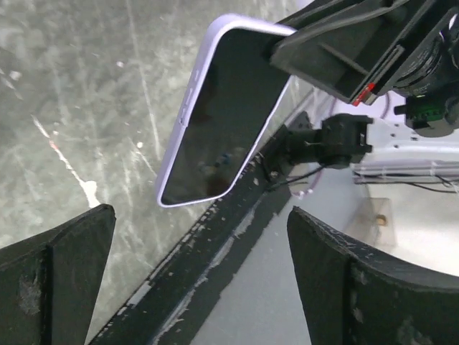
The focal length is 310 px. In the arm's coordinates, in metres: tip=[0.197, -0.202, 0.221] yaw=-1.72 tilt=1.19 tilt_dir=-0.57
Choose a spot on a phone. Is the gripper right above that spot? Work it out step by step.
Phone: pixel (237, 86)
Going straight down, the gripper lands at: (49, 210)
Offset right in the image ≈ 0.036 m
Offset up in the image ≈ 0.075 m
Image right, in the arm's axes = (cos(yaw), sin(yaw)) = (cos(-1.72), sin(-1.72)) = (-0.149, -0.989)
Image up, in the arm's axes = (-sin(yaw), cos(yaw)) = (0.989, -0.149)
Move = offset right · image right + offset up · image up = 0.036 · (-0.149, -0.989) + 0.075 · (0.989, -0.149) = (0.069, -0.047) m
Goal = tip + move = (0.197, -0.202) + (0.069, -0.047) = (0.266, -0.249) m
Length of the move = √(0.069² + (-0.047)²) = 0.083 m
Lined up (within 0.02 m)? 0.083 ≥ 0.02, so no
